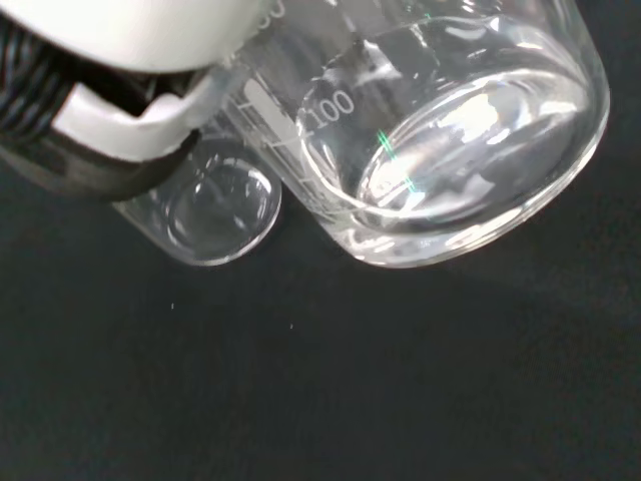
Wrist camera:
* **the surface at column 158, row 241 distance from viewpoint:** 30 cm
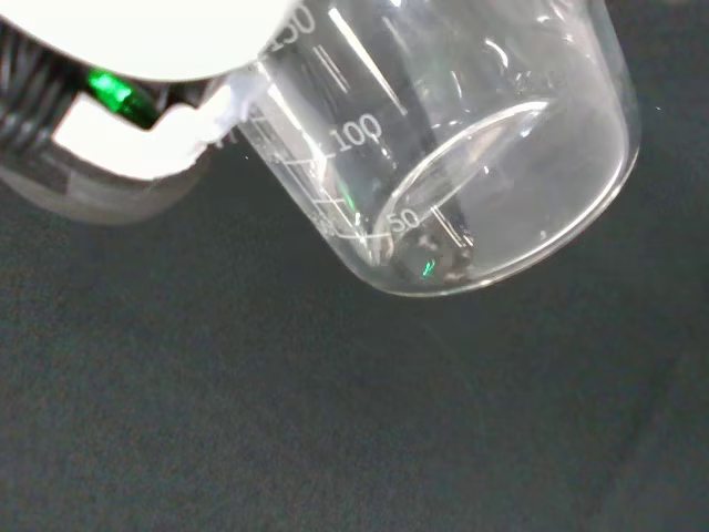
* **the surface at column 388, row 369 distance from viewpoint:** 27 cm
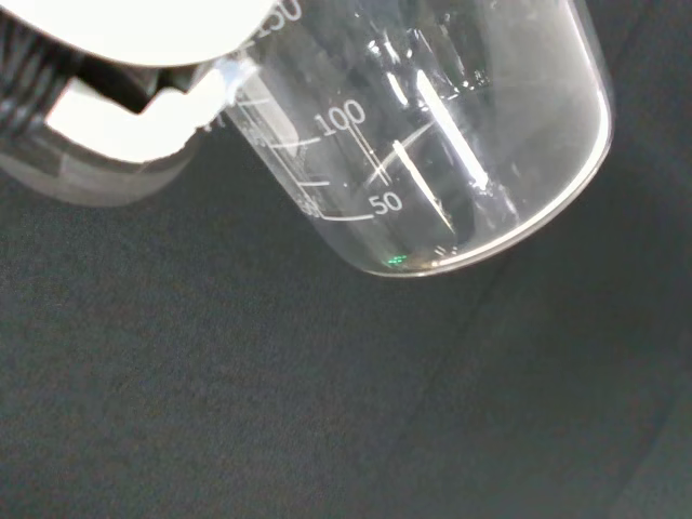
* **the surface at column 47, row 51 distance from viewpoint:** 15 cm
